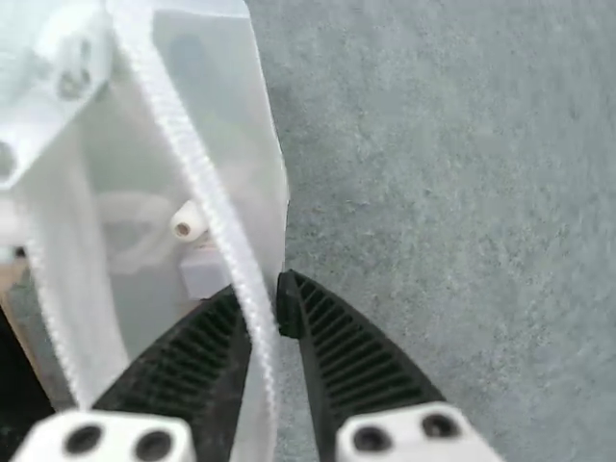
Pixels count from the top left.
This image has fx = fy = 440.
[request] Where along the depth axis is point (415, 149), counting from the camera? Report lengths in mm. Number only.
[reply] 319
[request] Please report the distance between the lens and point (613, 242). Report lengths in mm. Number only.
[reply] 353
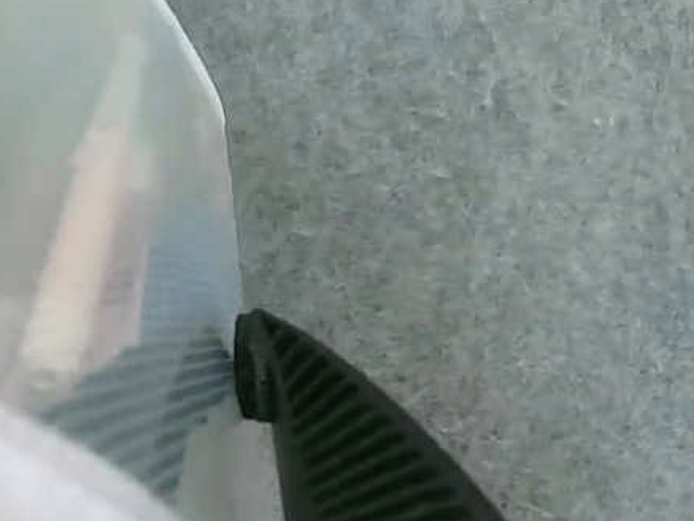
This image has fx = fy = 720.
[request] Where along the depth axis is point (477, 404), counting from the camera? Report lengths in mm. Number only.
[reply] 306
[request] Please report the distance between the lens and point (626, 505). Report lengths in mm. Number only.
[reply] 333
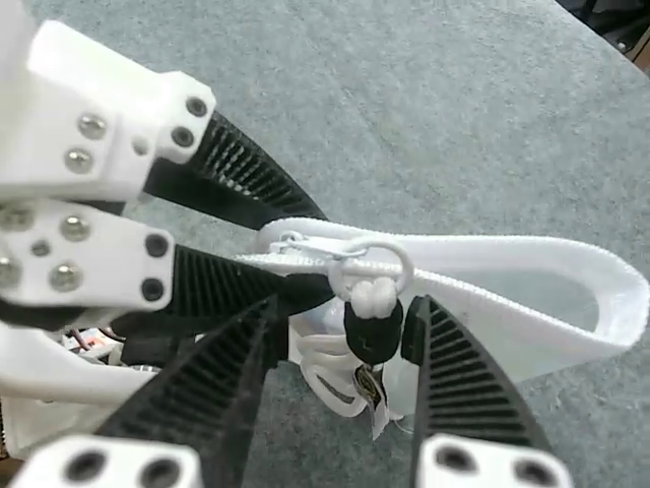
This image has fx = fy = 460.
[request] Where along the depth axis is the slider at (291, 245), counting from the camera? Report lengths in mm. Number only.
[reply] 145
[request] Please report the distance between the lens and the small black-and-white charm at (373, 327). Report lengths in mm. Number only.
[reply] 139
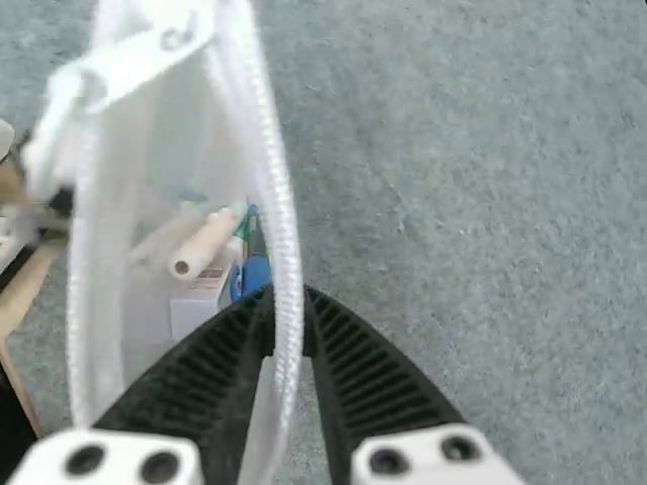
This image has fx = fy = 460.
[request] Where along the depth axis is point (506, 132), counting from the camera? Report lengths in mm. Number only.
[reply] 356
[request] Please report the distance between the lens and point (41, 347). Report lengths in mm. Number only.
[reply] 268
